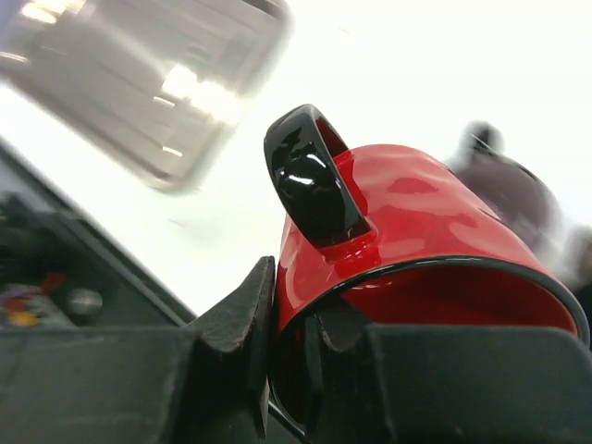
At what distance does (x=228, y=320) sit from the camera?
0.271 feet

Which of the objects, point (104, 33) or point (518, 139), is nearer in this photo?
point (518, 139)

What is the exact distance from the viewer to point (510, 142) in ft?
1.129

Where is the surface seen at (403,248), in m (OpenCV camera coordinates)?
(0.027, 0.007, 0.088)

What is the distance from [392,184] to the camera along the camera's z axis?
119 millimetres

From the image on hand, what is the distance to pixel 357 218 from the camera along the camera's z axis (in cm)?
9.5

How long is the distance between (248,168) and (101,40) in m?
0.275

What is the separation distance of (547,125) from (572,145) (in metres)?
0.028

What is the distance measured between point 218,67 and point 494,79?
11.64 inches

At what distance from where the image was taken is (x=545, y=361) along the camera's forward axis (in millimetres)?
32

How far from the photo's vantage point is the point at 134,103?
1.453ft

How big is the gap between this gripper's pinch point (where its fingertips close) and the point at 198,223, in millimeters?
276

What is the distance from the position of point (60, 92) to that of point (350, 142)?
1.260 ft

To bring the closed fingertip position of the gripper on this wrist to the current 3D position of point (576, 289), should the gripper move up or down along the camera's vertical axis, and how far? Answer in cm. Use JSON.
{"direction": "down", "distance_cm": 4.1}

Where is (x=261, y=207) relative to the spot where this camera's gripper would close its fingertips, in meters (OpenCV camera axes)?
(-0.032, -0.033, 0.242)

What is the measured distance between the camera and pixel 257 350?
0.078 meters

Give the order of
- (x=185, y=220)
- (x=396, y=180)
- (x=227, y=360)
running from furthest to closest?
(x=185, y=220), (x=396, y=180), (x=227, y=360)

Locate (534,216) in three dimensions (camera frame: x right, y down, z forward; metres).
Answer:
(0.176, -0.003, 0.265)

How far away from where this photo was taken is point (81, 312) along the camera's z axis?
0.421 metres

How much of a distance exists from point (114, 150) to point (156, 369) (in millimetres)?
466

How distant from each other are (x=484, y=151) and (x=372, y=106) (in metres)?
0.134

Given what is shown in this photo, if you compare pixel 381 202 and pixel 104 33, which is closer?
pixel 381 202

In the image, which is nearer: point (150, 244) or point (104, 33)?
point (150, 244)

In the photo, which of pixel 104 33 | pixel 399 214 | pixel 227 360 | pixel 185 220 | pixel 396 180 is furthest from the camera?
pixel 104 33

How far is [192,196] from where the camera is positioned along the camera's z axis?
0.410 meters

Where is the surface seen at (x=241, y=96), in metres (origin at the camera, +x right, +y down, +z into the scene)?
(-0.059, -0.140, 0.411)

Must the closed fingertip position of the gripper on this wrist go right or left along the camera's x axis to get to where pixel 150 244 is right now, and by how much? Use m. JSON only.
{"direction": "left", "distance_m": 0.161}
